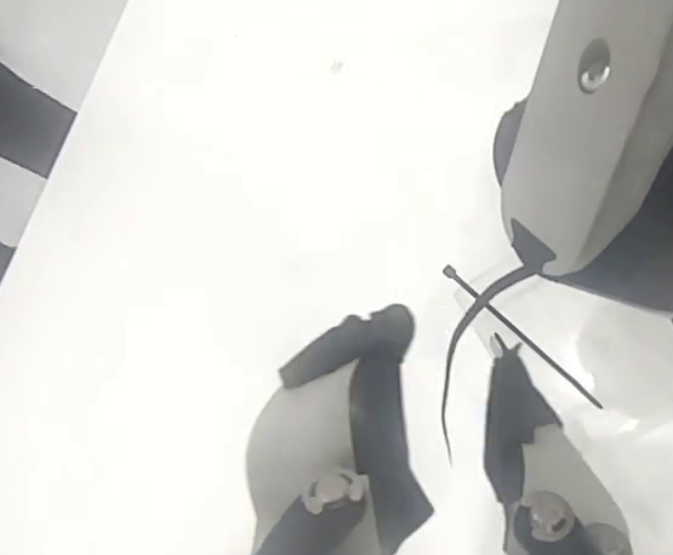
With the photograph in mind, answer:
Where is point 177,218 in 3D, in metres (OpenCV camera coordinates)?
(-0.097, -0.031, 0.399)

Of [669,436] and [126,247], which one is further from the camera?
[126,247]

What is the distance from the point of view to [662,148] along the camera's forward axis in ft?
0.244

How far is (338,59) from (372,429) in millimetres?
299

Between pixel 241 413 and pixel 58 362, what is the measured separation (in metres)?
0.163

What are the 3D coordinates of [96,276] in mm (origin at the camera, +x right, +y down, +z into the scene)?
(-159, 8, 425)

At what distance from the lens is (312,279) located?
0.334 meters

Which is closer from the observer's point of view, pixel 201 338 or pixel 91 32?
pixel 201 338

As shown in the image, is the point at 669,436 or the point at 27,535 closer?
the point at 669,436

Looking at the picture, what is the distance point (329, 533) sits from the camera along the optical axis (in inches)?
3.33

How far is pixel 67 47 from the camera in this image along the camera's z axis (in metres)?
1.703

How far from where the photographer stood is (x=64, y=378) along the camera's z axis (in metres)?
0.418

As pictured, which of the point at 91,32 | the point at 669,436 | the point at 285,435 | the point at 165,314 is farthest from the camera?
the point at 91,32

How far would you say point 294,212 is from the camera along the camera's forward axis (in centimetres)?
35.3

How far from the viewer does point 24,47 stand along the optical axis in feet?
5.852

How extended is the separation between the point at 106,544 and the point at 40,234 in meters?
0.233

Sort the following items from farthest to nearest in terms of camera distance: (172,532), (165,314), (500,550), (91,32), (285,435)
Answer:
(91,32), (165,314), (172,532), (500,550), (285,435)

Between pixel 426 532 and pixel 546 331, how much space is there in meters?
0.122

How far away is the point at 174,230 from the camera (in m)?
0.399

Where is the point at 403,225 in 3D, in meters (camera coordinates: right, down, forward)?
(0.041, -0.025, 0.312)

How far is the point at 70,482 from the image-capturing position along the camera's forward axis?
15.39 inches

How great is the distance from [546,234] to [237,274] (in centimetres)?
29.1

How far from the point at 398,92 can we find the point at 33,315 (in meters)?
0.310
